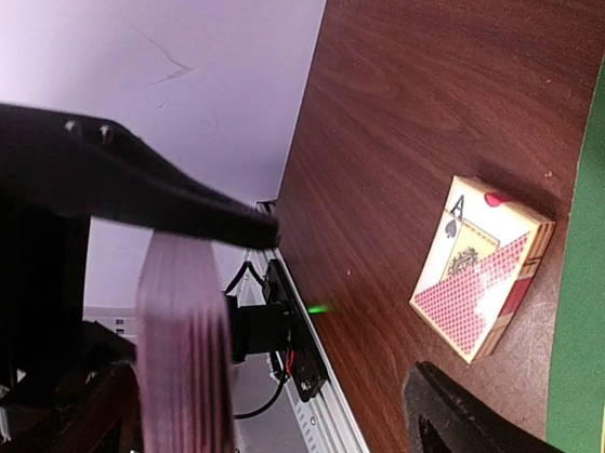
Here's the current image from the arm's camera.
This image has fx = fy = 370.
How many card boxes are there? Just one
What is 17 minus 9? It's 8
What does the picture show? A box of playing cards lies on a dark reddish-brown wooden surface beside a green area, with black gripper parts and a blurry purplish item in the foreground.
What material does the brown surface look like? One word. Wood
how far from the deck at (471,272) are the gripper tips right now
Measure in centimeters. 14.3 centimeters
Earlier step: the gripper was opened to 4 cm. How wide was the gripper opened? The gripper was opened to 4 cm.
